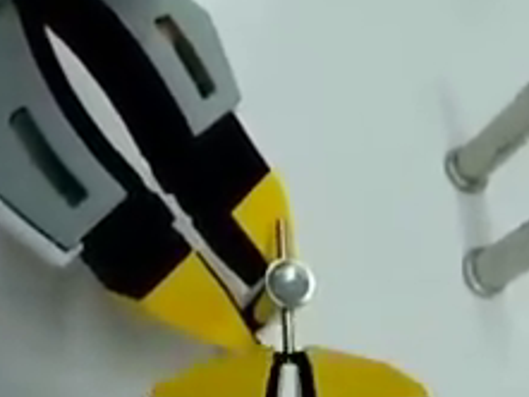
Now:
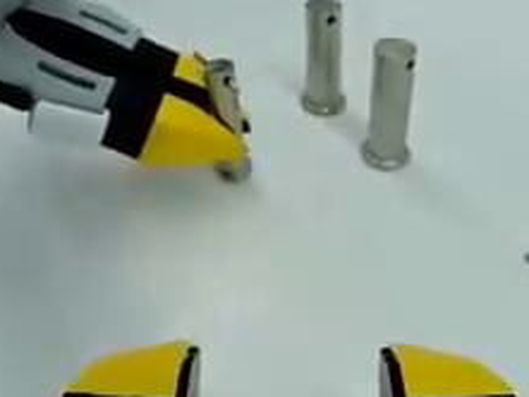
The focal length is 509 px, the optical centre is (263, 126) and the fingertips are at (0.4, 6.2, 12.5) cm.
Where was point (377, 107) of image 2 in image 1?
[515, 238]
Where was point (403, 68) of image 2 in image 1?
out of view
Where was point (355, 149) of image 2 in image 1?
[463, 247]
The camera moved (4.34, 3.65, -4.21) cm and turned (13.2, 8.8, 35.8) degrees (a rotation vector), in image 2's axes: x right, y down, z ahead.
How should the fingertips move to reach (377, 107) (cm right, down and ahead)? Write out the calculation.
In image 1: (515, 238)
Lens distortion: too large to triangulate
Depth by eye ≈ 23.6 cm
Right of the camera = (x - centre x) * depth / focal length = (377 - 263) * 23.6 / 509 = 5.3 cm
Down from the camera = (y - centre y) * depth / focal length = (107 - 126) * 23.6 / 509 = -0.9 cm
Offset = (right, down, depth) - fingertips = (5.3, -0.9, 23.6) - (0.4, 6.2, 12.5) = (4.9, -7.1, 11.1) cm
Between the fingers? no
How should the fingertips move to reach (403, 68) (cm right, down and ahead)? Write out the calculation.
In image 1: out of view, so can't triangulate
Depth by eye ≈ 21.7 cm
Right of the camera ≈ 6.1 cm
Down from the camera ≈ -2.6 cm
Offset = (right, down, depth) - fingertips = (6.1, -2.6, 21.7) - (0.4, 6.2, 12.5) = (5.7, -8.8, 9.2) cm
Between the fingers? no
